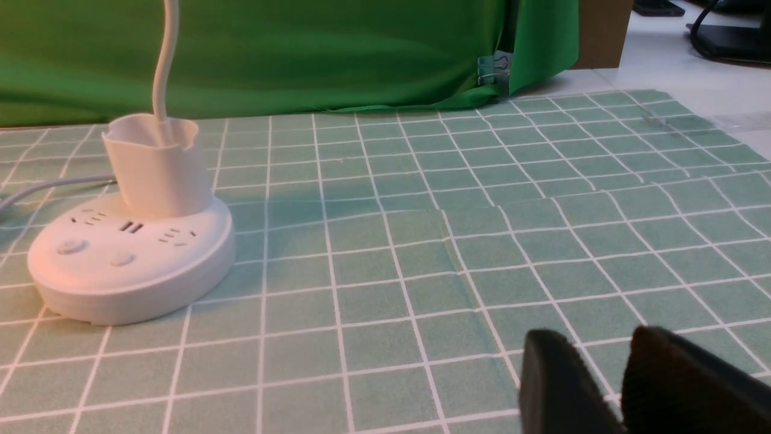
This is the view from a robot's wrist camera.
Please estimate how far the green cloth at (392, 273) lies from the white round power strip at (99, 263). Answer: The straight-line distance between the green cloth at (392, 273) and the white round power strip at (99, 263) is 191 mm.
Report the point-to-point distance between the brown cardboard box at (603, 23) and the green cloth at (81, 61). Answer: The real-world distance between the brown cardboard box at (603, 23) and the green cloth at (81, 61) is approximately 640 mm.
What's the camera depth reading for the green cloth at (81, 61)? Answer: The range from the camera to the green cloth at (81, 61) is 586 mm.
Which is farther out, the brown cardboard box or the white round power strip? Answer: For the brown cardboard box versus the white round power strip, the deeper object is the brown cardboard box.
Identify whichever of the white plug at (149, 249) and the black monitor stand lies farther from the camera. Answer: Between the white plug at (149, 249) and the black monitor stand, the greater distance from the camera belongs to the black monitor stand.
